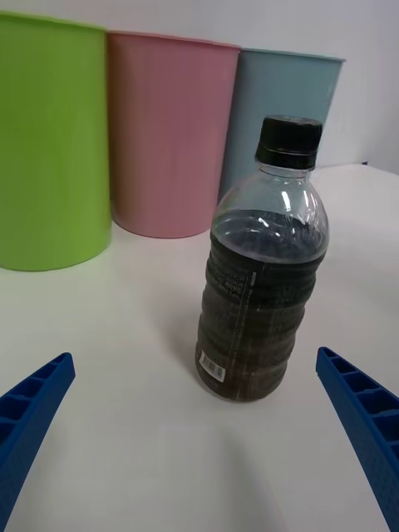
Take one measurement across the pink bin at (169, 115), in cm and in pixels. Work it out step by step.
Real span ≈ 21.8 cm
Opposite edges: (154, 236), (174, 37)
Span in the image = √((174 - 154)² + (236 - 37)²) = 200 px
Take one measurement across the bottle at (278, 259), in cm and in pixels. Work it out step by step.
Real span ≈ 6.1 cm
Opposite edges: (210, 251), (318, 265)
Span in the image = √((318 - 210)² + (265 - 251)²) = 109 px
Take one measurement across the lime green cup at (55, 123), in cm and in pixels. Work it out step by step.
Real span ≈ 21.8 cm
Opposite edges: (55, 20), (55, 268)
Span in the image = 268 - 20 = 248 px
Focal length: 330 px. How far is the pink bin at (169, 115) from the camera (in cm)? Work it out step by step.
Distance from the camera = focal length · real span / span in the image = 330 · 21.8 / 200 = 36.0 cm
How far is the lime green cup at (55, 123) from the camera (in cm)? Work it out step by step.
Distance from the camera = focal length · real span / span in the image = 330 · 21.8 / 248 = 29.0 cm
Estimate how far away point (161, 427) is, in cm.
21.0
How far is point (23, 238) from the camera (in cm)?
32.3
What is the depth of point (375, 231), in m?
0.509
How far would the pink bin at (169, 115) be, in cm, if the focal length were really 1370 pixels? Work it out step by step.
Distance from the camera = focal length · real span / span in the image = 1370 · 21.8 / 200 = 149.3 cm
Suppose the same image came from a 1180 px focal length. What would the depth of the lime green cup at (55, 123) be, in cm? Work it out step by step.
Distance from the camera = focal length · real span / span in the image = 1180 · 21.8 / 248 = 103.7 cm
